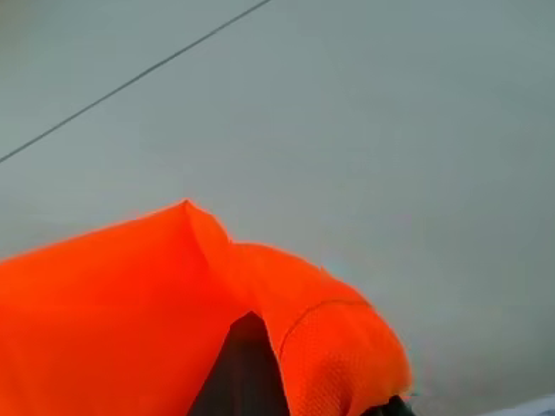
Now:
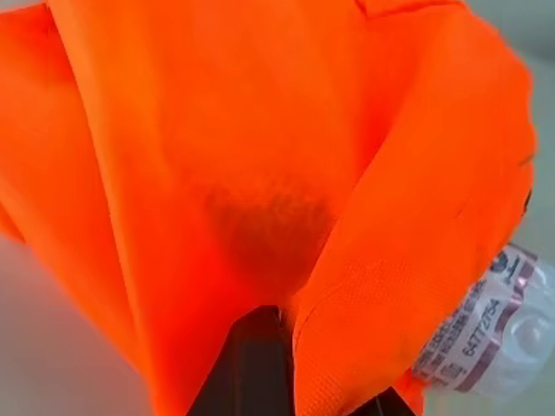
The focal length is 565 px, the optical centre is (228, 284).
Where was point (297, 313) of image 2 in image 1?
moved
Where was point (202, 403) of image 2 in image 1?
on the gripper
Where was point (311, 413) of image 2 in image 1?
moved
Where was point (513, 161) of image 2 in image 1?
moved
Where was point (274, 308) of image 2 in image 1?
on the gripper
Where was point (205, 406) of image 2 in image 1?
on the gripper
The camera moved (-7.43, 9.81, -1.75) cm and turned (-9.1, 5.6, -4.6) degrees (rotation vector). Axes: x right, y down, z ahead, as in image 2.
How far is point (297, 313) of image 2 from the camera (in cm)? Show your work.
Same point in image 1: it moved, so can't triangulate
Estimated depth ≈ 7.2 cm
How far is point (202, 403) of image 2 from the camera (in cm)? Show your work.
Same point in image 1: it moves with the camera, so can't triangulate
Estimated depth ≈ 6.7 cm
